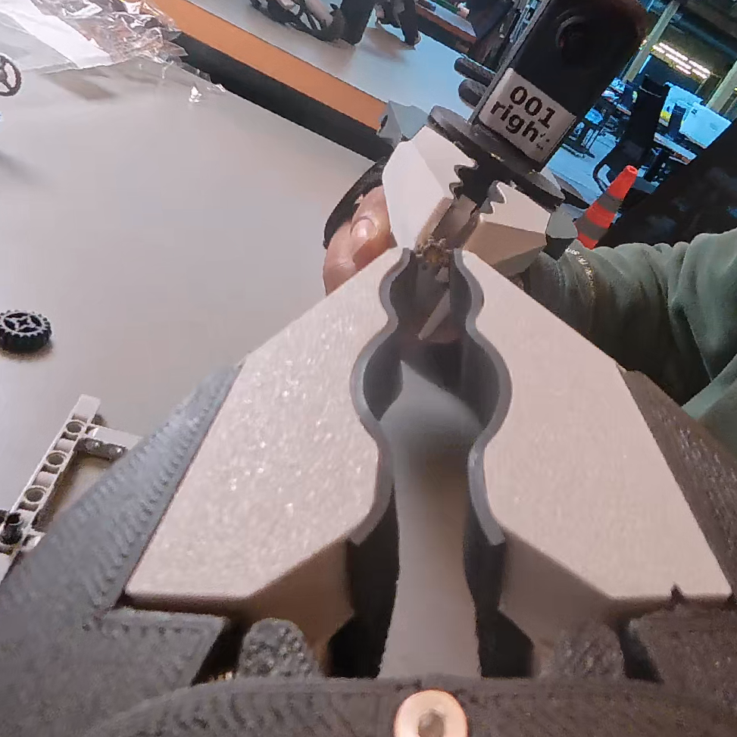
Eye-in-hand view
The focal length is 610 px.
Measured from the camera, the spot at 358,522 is 7.4 centimetres away.
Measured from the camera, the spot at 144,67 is 60.2 centimetres away.
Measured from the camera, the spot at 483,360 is 9.9 centimetres away.
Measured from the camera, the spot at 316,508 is 7.6 centimetres away.
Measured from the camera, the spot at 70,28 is 50.1 centimetres away.
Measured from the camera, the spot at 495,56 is 295.8 centimetres away.
